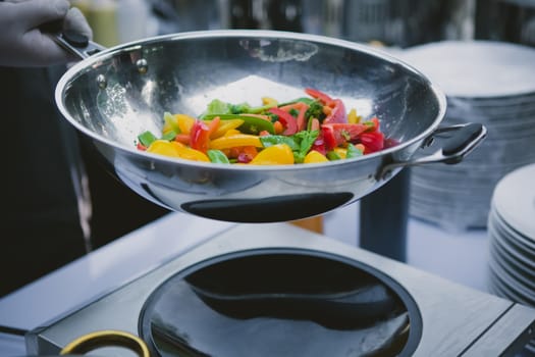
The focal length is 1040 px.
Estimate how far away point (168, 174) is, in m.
0.855
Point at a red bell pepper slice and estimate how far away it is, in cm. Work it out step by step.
Position in the image: (341, 133)
Endpoints: (323, 137), (367, 128)
Size in the image = √((367 − 323)² + (137 − 128)²) = 45 px
Physical size ≈ 4.2 cm
Depth = focal length × physical size / size in the image = 1040 × 4.2 / 45 = 97.1 cm
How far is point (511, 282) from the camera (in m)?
1.117
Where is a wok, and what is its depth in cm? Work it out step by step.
Position in the image: (238, 79)
Endpoints: (58, 103), (483, 131)
Size in the image = √((483 − 58)² + (131 − 103)²) = 426 px
Physical size ≈ 41.9 cm
Depth = focal length × physical size / size in the image = 1040 × 41.9 / 426 = 102.3 cm
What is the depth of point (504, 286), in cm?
113.3
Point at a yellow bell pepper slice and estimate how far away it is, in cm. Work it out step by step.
Position in the image: (235, 141)
Endpoints: (210, 143), (259, 140)
Size in the image = √((259 − 210)² + (143 − 140)²) = 49 px
Physical size ≈ 4.5 cm
Depth = focal length × physical size / size in the image = 1040 × 4.5 / 49 = 95.5 cm
